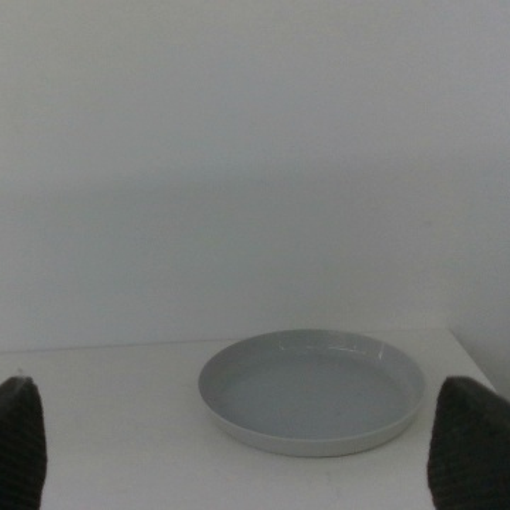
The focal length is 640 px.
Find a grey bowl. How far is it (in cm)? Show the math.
Pixel: (313, 390)
Edge pixels: (199, 393), (424, 393)
Span in pixels = 424 − 199 = 225 px
True span ≈ 18.8 cm
Distance = focal length × true span / span in pixels = 640 × 18.8 / 225 = 53.5 cm
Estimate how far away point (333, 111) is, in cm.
59.4
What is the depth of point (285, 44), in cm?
57.8
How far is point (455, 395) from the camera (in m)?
0.109
